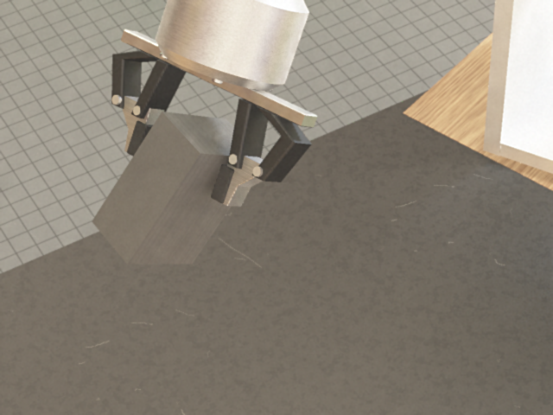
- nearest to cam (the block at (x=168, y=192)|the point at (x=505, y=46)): the block at (x=168, y=192)
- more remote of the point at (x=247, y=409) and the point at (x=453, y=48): the point at (x=453, y=48)
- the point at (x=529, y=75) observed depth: 123.3 centimetres
